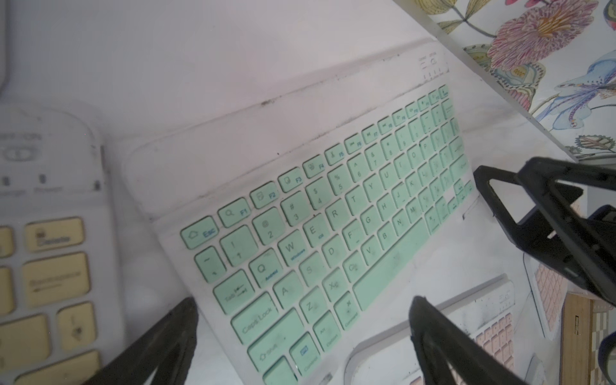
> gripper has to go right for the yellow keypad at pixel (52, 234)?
no
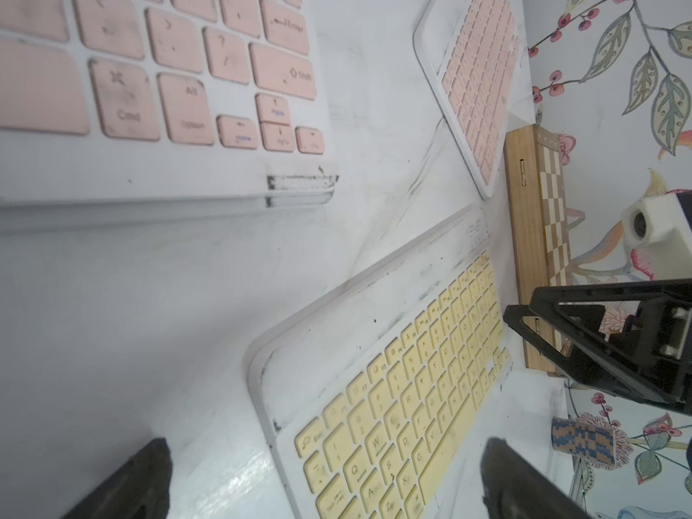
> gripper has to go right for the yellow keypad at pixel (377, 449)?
yes
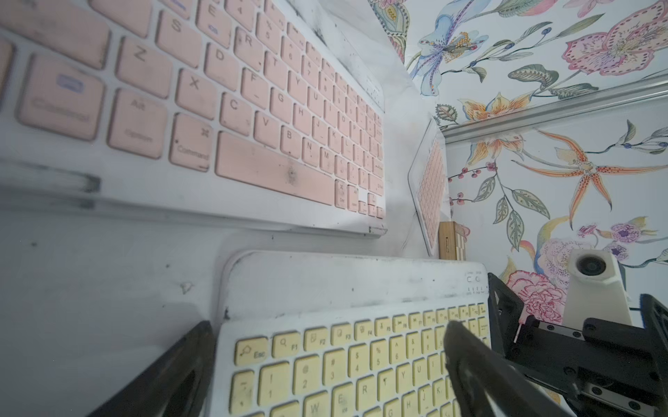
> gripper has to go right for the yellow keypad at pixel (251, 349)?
no
